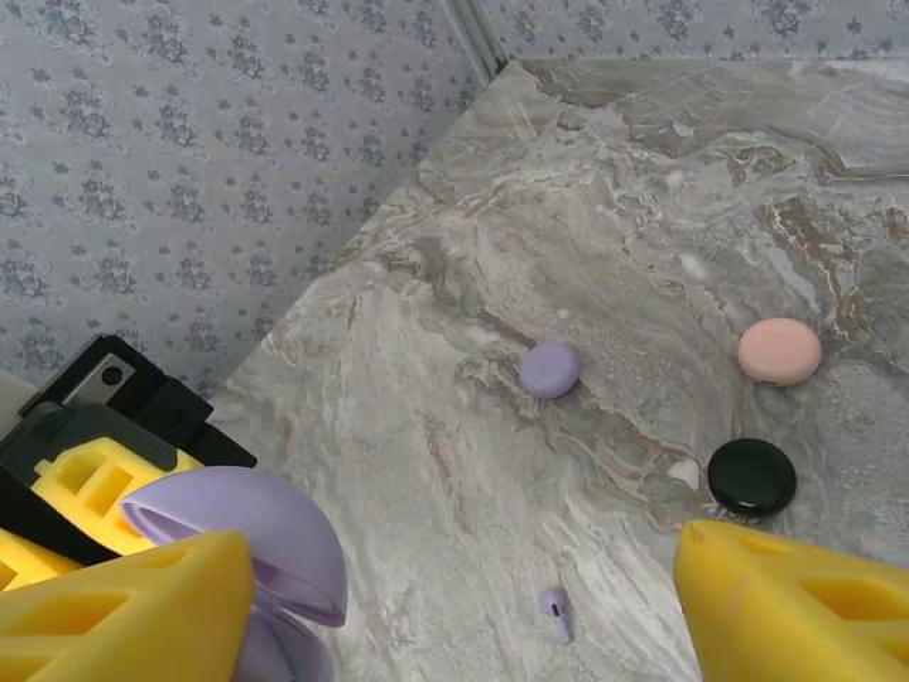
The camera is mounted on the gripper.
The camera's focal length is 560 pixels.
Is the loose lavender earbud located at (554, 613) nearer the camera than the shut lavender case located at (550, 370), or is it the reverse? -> The loose lavender earbud sits closer.
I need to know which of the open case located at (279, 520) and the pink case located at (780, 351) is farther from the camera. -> The pink case.
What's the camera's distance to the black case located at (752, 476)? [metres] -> Maybe 0.333 metres.
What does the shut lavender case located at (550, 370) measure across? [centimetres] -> I'd estimate 4.9 centimetres.
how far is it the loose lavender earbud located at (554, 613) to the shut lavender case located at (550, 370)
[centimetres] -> About 17.9 centimetres apart.
